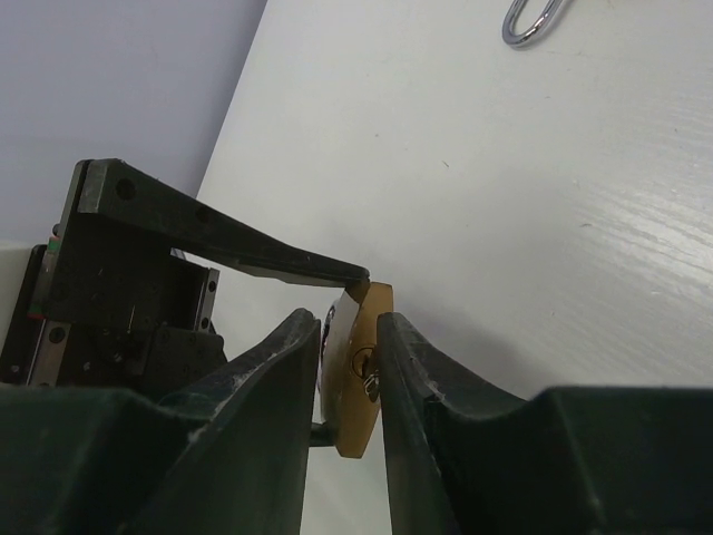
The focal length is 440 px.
> What's the depth to the spot at pixel column 591, row 126?
222 mm.
> Does the spot at pixel column 163, row 194 lie beyond 80 mm of the camera? (yes/no)
Yes.
> what depth is the spot at pixel column 334, row 177 at
404 mm.
> Along the viewing direction, how far away is the spot at pixel column 603, row 137?
215 mm.
> Give me the range from the camera to the spot at pixel column 326, row 22.
482 mm.
> I'm wondering how far the spot at pixel column 591, row 126 is from the spot at pixel column 163, row 194.
207 mm.
> How far away from the viewer does the spot at pixel column 491, row 19 sit?
289 mm.
> the depth at the spot at pixel column 419, row 196?
311 mm.
